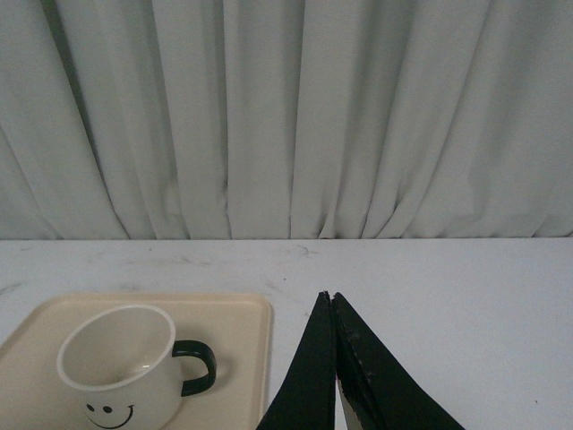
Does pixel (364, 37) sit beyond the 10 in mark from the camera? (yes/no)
yes

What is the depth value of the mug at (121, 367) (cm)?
roughly 37.0 cm

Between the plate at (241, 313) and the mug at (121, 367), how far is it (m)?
roughly 0.153 m

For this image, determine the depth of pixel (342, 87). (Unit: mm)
roughly 453 mm

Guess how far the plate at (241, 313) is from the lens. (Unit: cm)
roughly 46.9 cm

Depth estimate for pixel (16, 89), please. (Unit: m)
roughly 0.458 m

